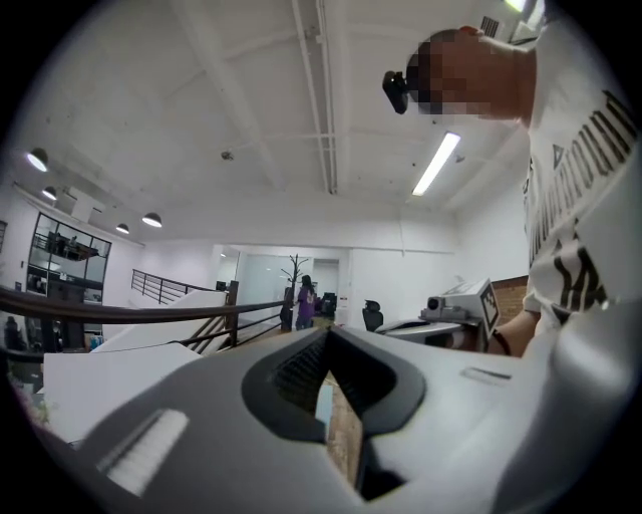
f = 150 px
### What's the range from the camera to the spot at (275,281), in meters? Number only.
4.86

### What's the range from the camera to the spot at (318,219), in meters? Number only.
3.29

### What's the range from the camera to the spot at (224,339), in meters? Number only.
2.57

